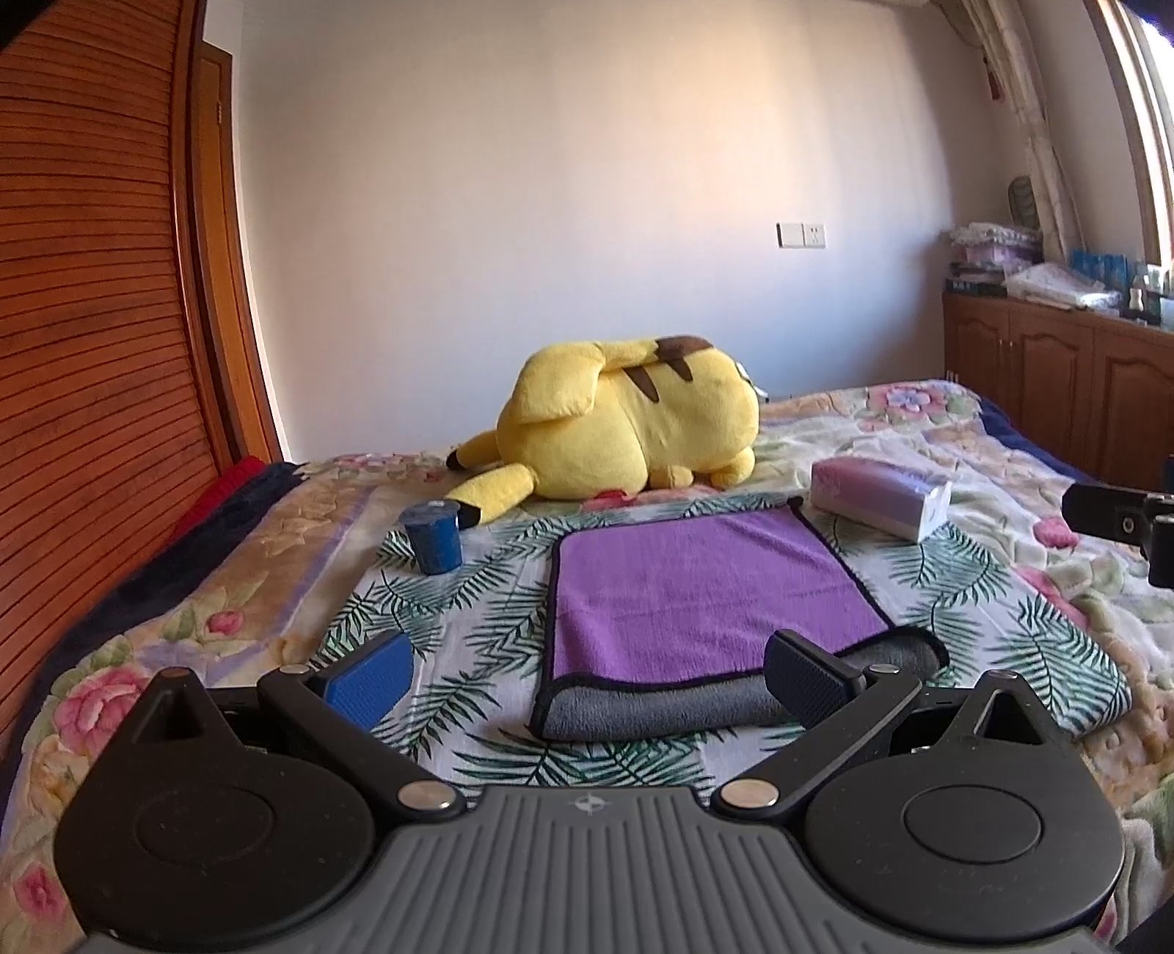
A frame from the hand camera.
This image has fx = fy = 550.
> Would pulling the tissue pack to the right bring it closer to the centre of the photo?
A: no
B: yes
A: no
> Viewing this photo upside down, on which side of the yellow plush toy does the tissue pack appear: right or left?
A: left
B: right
A: left
